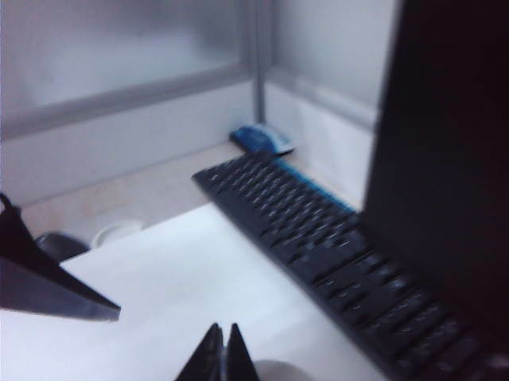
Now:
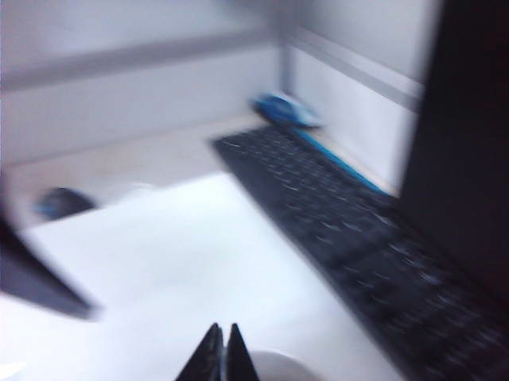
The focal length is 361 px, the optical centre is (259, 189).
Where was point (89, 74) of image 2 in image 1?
[72, 121]
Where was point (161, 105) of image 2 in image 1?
[142, 143]
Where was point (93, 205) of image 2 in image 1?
[85, 245]
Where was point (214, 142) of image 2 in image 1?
[195, 175]
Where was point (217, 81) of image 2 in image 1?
[193, 117]
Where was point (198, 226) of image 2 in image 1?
[188, 256]
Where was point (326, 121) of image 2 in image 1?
[297, 146]
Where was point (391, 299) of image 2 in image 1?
[365, 305]
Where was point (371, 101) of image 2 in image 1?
[335, 127]
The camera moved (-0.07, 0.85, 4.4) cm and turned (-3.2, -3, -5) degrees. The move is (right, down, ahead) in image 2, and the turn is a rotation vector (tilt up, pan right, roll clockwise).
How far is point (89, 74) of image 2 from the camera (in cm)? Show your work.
In image 1: (72, 121)
Lens distortion: small
Corrected for the turn = (72, 121) rotated by (3.2, 3, 5) degrees = (100, 87)
Shift in y = 87 - 74 = 13 px
Pixels from centre = 87 - 189 = -102 px
Depth = (focal length * move down - pixels from centre * move ahead) / shift = (361 * 0.85 - (-102) * 4.4) / 13 = (306.85 - (-448.8)) / 13 = 755.65 / 13 = 58.1 cm
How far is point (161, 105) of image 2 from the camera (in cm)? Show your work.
In image 1: (142, 143)
Lens distortion: small
Corrected for the turn = (142, 143) rotated by (3.2, 3, 5) degrees = (167, 114)
Shift in y = 114 - 105 = 9 px, too small to triangulate
Depth ~ 67.2 cm
